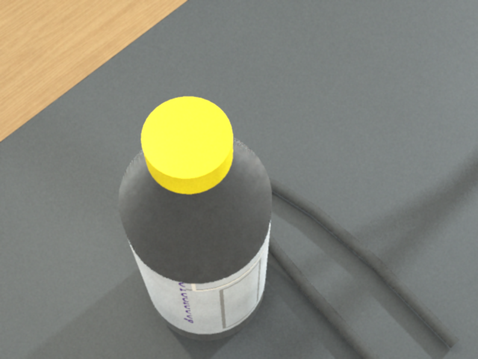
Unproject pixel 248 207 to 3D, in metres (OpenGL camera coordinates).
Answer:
(0.003, -0.010, -0.294)

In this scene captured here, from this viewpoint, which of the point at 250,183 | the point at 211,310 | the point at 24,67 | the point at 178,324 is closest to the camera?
the point at 250,183

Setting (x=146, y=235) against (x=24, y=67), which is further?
(x=24, y=67)

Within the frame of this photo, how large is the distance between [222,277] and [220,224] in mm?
34

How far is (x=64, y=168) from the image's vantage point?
447 millimetres

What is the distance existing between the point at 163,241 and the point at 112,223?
0.483 feet

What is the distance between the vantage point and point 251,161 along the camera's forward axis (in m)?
0.303

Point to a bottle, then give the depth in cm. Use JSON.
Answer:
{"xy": [198, 219], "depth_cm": 28.3}

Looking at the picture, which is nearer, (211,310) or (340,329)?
(211,310)

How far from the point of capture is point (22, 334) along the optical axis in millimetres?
409

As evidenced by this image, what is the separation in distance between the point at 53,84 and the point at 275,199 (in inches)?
38.89

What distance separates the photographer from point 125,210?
30.3 cm

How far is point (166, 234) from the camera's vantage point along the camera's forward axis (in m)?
0.289

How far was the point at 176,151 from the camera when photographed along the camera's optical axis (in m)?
0.261

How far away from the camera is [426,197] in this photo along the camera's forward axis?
17.29 inches

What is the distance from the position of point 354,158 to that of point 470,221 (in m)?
0.071

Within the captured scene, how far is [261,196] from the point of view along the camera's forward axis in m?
0.302

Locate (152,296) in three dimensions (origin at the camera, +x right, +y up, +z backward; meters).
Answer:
(-0.040, -0.054, -0.374)
